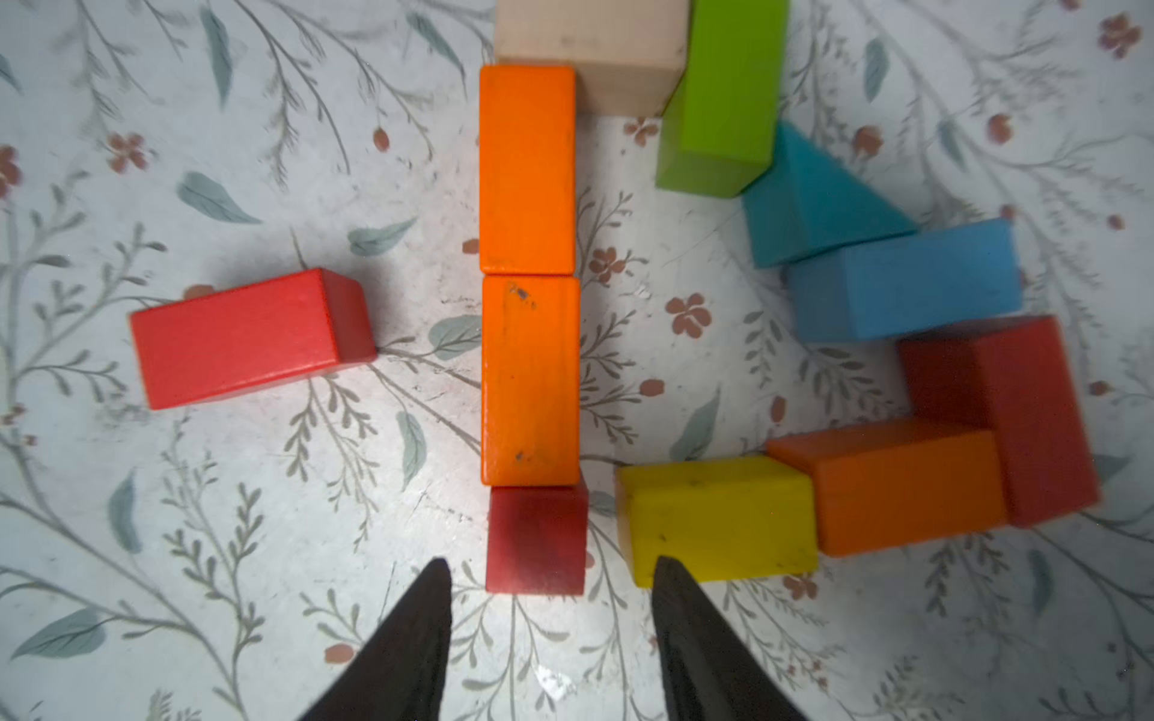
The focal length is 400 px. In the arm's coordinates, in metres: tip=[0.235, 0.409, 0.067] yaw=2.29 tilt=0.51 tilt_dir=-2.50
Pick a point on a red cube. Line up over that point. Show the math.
Red cube: at (538, 517)
Where the gripper would land: (557, 540)
Offset right in the image ~ -0.005 m
Offset up in the image ~ 0.007 m
Image right, in the arm's axes = (cos(yaw), sin(yaw)) = (cos(2.29), sin(2.29)) = (-0.659, 0.752)
Image up, in the arm's axes = (-sin(yaw), cos(yaw)) = (-0.752, -0.659)
Move = offset right * image right + offset up * image up = -0.005 * (-0.659, 0.752) + 0.007 * (-0.752, -0.659) = (-0.002, -0.008) m
Goal = tip + move = (0.235, 0.409) + (-0.002, -0.008) = (0.233, 0.401) m
Length of the move = sqrt((-0.002)**2 + (-0.008)**2) = 0.008 m
Lined up to begin with (within 0.02 m)? 0.008 < 0.02, so yes
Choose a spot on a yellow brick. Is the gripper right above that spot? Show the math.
Yellow brick: at (719, 514)
Where the gripper would land: (557, 540)
Offset right in the image ~ 0.050 m
Offset up in the image ~ 0.007 m
Image right, in the arm's axes = (cos(yaw), sin(yaw)) = (cos(2.29), sin(2.29)) = (-0.659, 0.752)
Image up, in the arm's axes = (-sin(yaw), cos(yaw)) = (-0.752, -0.659)
Move = offset right * image right + offset up * image up = 0.050 * (-0.659, 0.752) + 0.007 * (-0.752, -0.659) = (-0.038, 0.033) m
Goal = tip + move = (0.235, 0.409) + (-0.038, 0.033) = (0.197, 0.442) m
Length of the move = sqrt((-0.038)**2 + 0.033**2) = 0.050 m
Lined up (within 0.02 m)? 0.050 >= 0.02, so no
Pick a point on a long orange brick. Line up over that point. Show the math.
Long orange brick: at (531, 311)
Where the gripper would land: (557, 540)
Offset right in the image ~ -0.009 m
Offset up in the image ~ 0.065 m
Image right, in the arm's axes = (cos(yaw), sin(yaw)) = (cos(2.29), sin(2.29)) = (-0.659, 0.752)
Image up, in the arm's axes = (-sin(yaw), cos(yaw)) = (-0.752, -0.659)
Move = offset right * image right + offset up * image up = -0.009 * (-0.659, 0.752) + 0.065 * (-0.752, -0.659) = (-0.043, -0.050) m
Goal = tip + move = (0.235, 0.409) + (-0.043, -0.050) = (0.192, 0.359) m
Length of the move = sqrt((-0.043)**2 + (-0.050)**2) = 0.066 m
Lined up to begin with (within 0.02 m)? 0.066 >= 0.02, so no
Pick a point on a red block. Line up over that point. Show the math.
Red block: at (226, 343)
Where the gripper would land: (557, 540)
Offset right in the image ~ -0.098 m
Offset up in the image ~ 0.054 m
Image right, in the arm's axes = (cos(yaw), sin(yaw)) = (cos(2.29), sin(2.29)) = (-0.659, 0.752)
Image up, in the arm's axes = (-sin(yaw), cos(yaw)) = (-0.752, -0.659)
Move = offset right * image right + offset up * image up = -0.098 * (-0.659, 0.752) + 0.054 * (-0.752, -0.659) = (0.024, -0.109) m
Goal = tip + move = (0.235, 0.409) + (0.024, -0.109) = (0.259, 0.300) m
Length of the move = sqrt(0.024**2 + (-0.109)**2) = 0.112 m
Lined up to begin with (within 0.02 m)? 0.112 >= 0.02, so no
